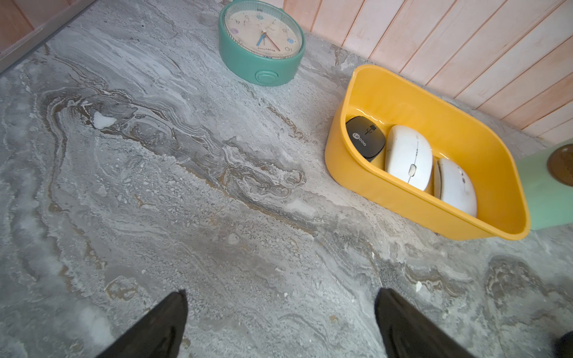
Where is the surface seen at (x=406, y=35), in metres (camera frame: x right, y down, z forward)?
(0.238, -0.262, 0.381)

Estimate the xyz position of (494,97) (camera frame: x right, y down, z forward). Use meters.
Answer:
(0.461, -0.175, 0.434)

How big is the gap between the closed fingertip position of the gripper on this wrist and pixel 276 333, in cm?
10.6

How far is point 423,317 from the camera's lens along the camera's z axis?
0.073 m

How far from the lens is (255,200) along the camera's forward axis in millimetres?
215

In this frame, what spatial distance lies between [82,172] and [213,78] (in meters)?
0.175

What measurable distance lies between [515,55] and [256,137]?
514 mm

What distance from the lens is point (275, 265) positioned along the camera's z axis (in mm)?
195

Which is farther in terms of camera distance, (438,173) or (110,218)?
(438,173)

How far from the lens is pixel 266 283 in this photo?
0.614ft

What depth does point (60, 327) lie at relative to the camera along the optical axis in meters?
0.141

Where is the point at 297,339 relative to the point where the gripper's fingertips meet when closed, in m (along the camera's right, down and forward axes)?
(0.014, 0.078, 0.081)

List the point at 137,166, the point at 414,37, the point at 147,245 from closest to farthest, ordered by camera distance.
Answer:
the point at 147,245, the point at 137,166, the point at 414,37

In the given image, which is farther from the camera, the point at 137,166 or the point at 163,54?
the point at 163,54

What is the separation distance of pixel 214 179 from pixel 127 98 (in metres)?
0.133

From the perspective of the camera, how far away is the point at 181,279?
0.171 m

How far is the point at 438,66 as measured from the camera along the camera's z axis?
1.346ft

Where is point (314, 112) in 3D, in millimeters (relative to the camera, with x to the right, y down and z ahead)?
(47, -95, 291)

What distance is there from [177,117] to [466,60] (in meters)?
0.532

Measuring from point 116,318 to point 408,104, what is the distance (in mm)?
385

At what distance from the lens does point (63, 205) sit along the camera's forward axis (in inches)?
6.70

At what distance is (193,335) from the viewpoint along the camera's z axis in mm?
159

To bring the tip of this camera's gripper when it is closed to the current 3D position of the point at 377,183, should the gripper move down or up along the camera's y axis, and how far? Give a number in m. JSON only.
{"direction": "up", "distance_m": 0.050}

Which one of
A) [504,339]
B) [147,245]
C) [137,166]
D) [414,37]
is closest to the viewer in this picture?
[147,245]

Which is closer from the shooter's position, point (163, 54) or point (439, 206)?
point (439, 206)

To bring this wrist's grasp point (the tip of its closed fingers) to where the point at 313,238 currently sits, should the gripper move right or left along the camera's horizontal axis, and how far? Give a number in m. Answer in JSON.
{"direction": "right", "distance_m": 0.034}

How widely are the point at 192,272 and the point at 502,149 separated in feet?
1.287
